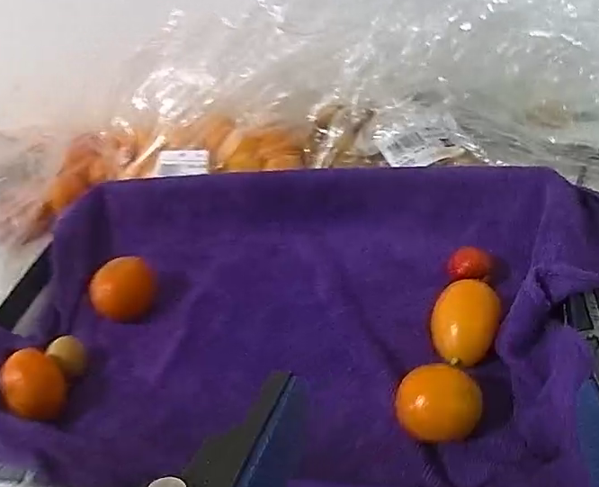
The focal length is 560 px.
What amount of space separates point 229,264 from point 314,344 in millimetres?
92

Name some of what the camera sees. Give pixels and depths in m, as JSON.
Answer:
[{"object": "round orange fruit", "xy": [438, 403], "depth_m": 0.200}, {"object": "purple towel", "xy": [297, 277], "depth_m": 0.317}, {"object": "oval orange fruit", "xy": [465, 322], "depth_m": 0.230}, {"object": "small red fruit", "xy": [472, 264], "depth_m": 0.265}]

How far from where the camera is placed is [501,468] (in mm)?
193

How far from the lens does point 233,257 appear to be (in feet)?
1.135

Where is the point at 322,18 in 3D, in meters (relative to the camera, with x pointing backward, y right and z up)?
(-0.399, 0.011, 0.170)

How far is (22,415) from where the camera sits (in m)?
0.257

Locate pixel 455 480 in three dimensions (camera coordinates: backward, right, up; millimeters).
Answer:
(-196, 57, -93)

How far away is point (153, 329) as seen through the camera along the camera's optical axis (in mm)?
312

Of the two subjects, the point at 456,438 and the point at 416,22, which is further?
the point at 416,22

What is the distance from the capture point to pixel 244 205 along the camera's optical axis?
1.187 ft

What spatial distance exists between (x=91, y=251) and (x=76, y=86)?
22.8 cm

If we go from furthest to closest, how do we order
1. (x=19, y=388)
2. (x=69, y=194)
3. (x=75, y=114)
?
1. (x=75, y=114)
2. (x=69, y=194)
3. (x=19, y=388)

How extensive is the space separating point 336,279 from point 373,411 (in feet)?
0.301

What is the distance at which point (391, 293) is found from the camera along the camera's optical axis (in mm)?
287

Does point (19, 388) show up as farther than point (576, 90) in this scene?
No

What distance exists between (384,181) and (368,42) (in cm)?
12.9

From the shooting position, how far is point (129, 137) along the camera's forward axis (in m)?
0.442

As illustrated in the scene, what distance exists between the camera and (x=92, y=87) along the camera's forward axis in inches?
20.26
